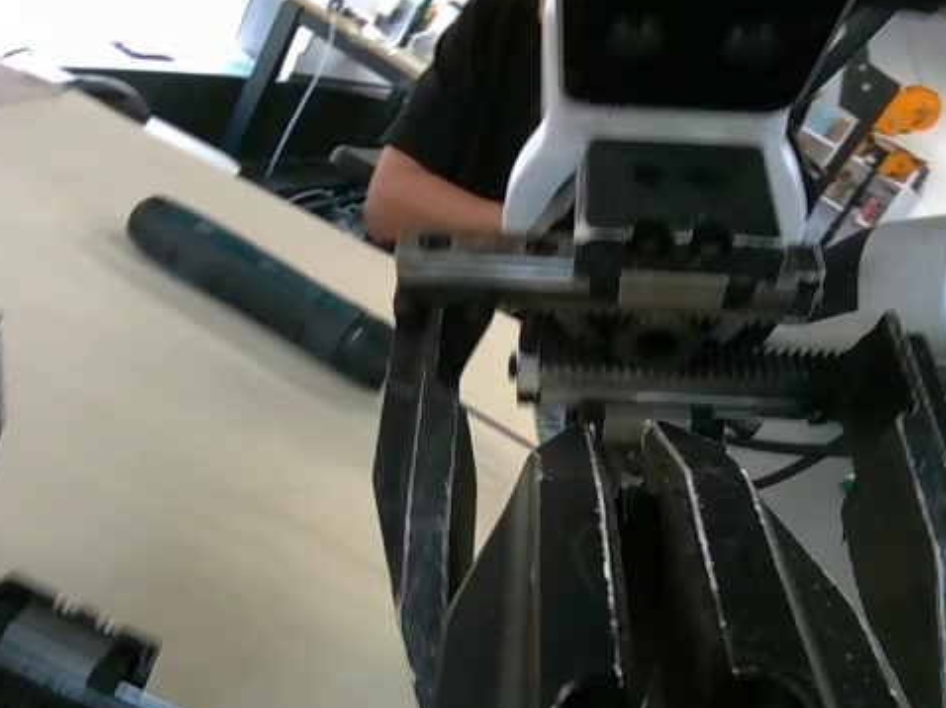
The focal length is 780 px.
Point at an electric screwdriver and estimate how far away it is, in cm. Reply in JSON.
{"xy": [252, 285], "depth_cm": 42.8}
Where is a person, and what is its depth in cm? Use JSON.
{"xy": [458, 129], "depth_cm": 91.7}
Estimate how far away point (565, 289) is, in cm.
12.9
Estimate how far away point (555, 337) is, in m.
0.146
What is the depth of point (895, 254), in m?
0.286
